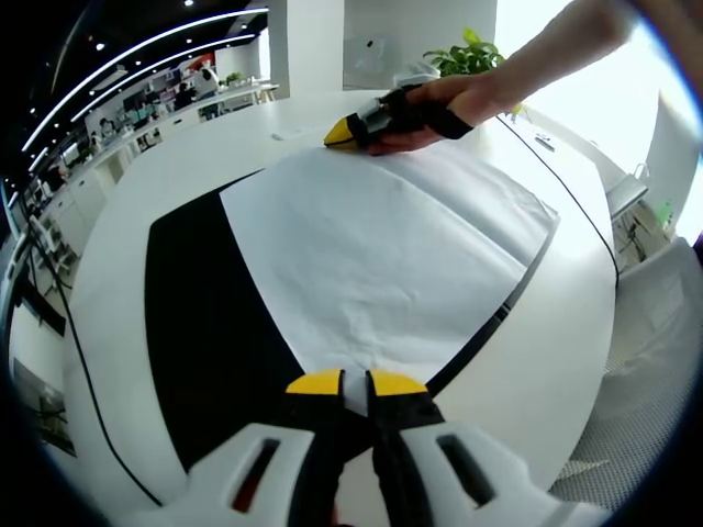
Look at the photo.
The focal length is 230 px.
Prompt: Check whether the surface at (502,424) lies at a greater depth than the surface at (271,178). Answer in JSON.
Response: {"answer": false}

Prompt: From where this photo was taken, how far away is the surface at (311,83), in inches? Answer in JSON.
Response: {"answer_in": 83.8}

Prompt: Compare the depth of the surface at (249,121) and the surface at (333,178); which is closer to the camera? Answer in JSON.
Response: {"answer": "surface at (333,178)"}

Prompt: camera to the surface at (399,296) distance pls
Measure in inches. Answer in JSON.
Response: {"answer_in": 6.1}

